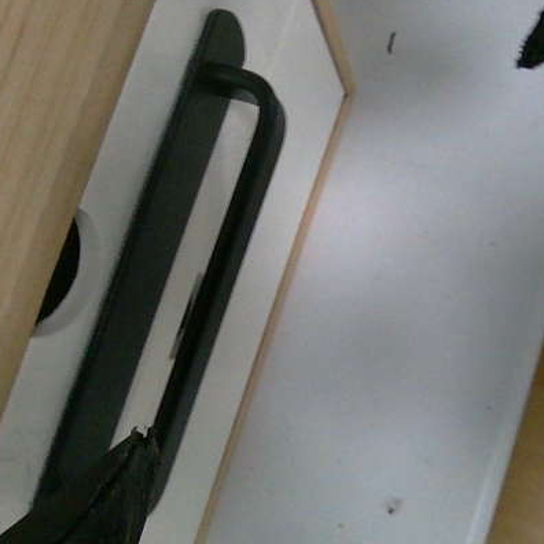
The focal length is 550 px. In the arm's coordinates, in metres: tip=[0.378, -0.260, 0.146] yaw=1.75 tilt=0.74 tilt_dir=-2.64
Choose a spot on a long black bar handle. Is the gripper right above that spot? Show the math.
Long black bar handle: pixel (234, 83)
Going straight down, the gripper lands at: (433, 424)
Error right in the picture ~ -0.056 m
Error up in the picture ~ 0.116 m
Picture right, in the arm's axes = (cos(yaw), sin(yaw)) = (cos(1.75), sin(1.75)) = (-0.178, 0.984)
Picture up, in the arm's axes = (-sin(yaw), cos(yaw)) = (-0.984, -0.178)
Move = error right * picture right + error up * picture up = -0.056 * (-0.178, 0.984) + 0.116 * (-0.984, -0.178) = (-0.104, -0.076) m
Target = tip + move = (0.378, -0.260) + (-0.104, -0.076) = (0.274, -0.336) m
Length of the move = sqrt((-0.104)**2 + (-0.076)**2) = 0.129 m
Lined up (within 0.02 m)? 0.129 >= 0.02, so no
